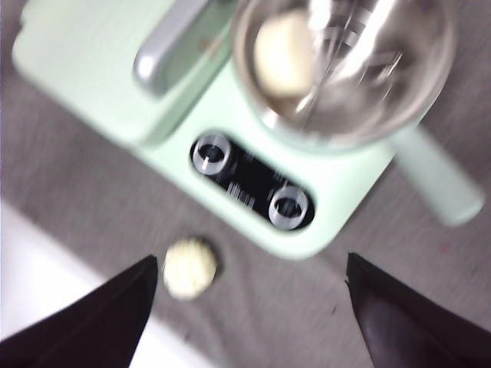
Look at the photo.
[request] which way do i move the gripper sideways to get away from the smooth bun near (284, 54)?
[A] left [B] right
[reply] [A]
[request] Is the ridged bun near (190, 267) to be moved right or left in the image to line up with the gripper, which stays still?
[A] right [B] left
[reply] [A]
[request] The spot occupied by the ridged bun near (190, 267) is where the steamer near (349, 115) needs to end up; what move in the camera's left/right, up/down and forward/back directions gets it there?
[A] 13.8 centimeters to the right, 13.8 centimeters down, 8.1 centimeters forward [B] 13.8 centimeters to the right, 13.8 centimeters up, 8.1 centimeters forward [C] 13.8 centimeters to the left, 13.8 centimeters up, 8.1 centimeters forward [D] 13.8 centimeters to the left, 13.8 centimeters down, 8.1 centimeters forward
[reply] [D]
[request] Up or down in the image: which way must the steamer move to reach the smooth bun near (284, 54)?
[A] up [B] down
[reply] [A]
